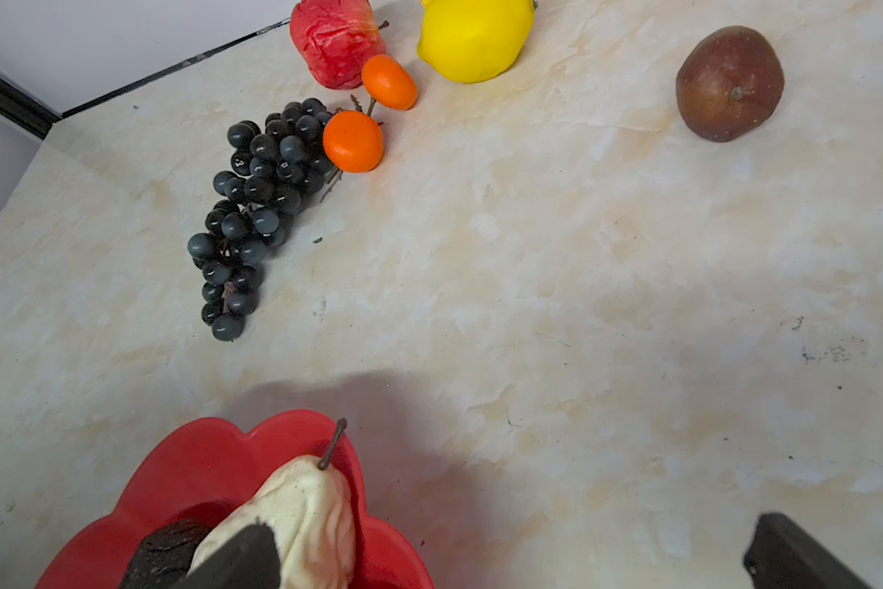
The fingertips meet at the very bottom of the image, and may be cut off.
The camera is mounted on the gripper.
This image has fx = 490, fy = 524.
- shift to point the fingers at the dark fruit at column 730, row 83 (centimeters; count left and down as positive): (-10.5, -5.6)
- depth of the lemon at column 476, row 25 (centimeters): 33.2
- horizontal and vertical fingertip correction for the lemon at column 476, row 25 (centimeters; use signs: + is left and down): (2.9, -7.7)
